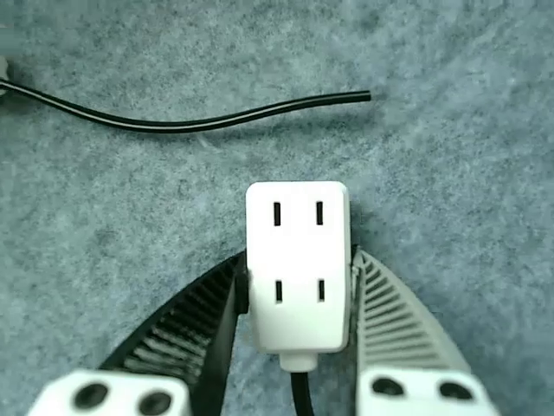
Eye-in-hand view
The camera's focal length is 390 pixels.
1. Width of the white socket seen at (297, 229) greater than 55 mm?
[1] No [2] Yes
[1]
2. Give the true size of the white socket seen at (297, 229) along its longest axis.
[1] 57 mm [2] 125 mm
[1]
